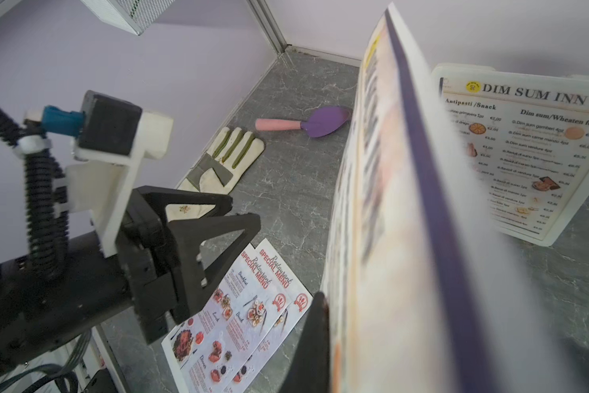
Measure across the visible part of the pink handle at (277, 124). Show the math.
Real size ~ 10.2 cm
Opposite edges: (255, 124), (301, 124)
Size in pixels = 301 - 255 = 46 px
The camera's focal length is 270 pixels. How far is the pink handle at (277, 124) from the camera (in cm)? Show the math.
Depth = focal length * real size / size in pixels = 270 * 10.2 / 46 = 59.9 cm
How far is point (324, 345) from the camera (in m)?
0.069
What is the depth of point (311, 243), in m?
0.451
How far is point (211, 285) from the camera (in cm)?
19.2
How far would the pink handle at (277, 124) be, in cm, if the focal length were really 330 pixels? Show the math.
Depth = focal length * real size / size in pixels = 330 * 10.2 / 46 = 73.2 cm
